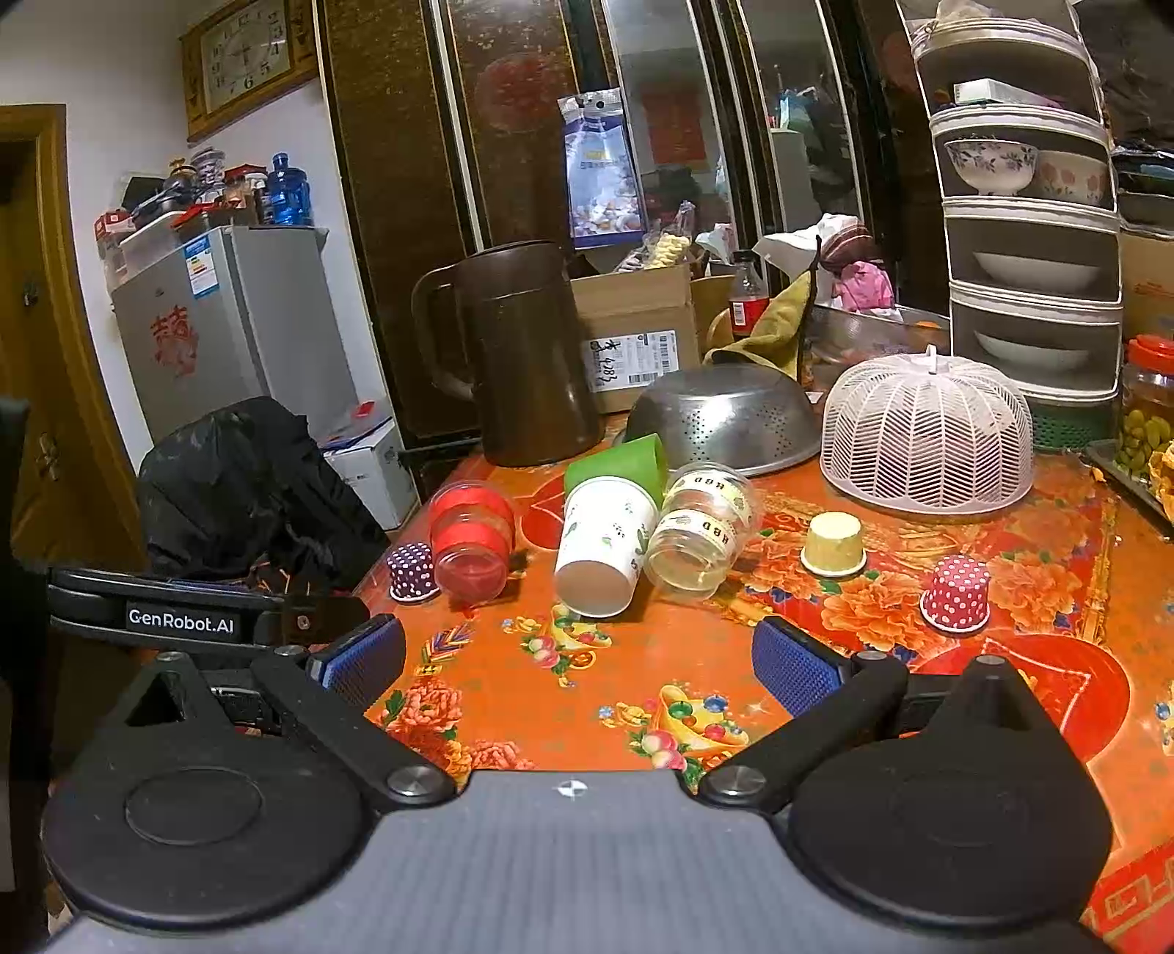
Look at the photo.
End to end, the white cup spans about 10 cm.
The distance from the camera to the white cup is 36 cm.
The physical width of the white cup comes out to 6 cm.
